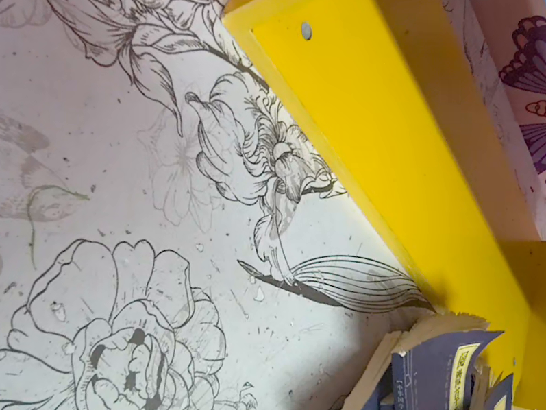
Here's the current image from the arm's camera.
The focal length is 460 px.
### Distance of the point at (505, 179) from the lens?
Approx. 521 mm

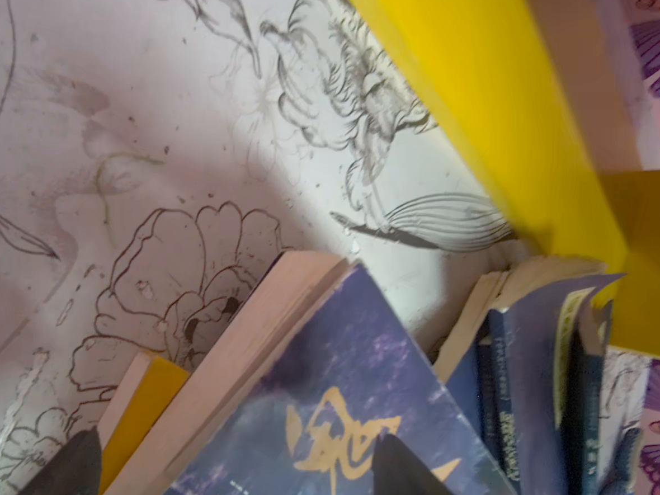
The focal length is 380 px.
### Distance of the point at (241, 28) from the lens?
Approx. 141 mm

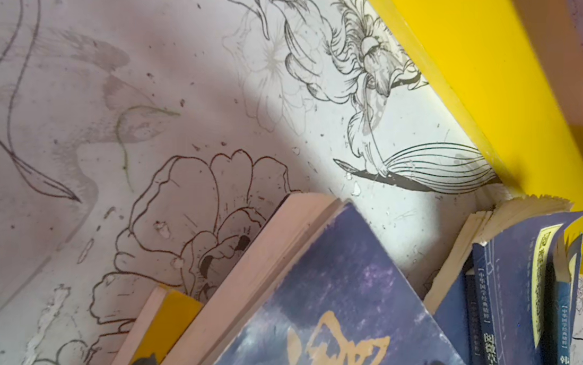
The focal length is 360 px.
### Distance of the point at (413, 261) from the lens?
Approx. 240 mm

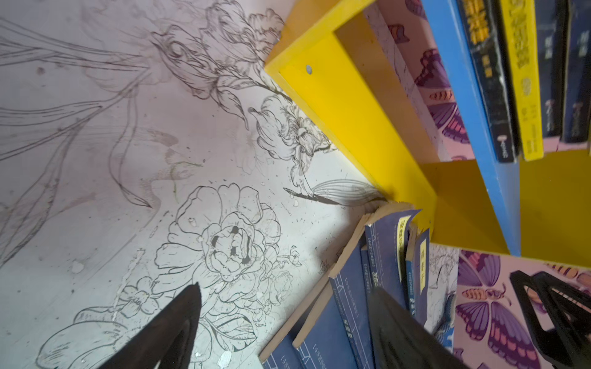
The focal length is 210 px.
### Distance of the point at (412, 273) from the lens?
Approx. 292 mm

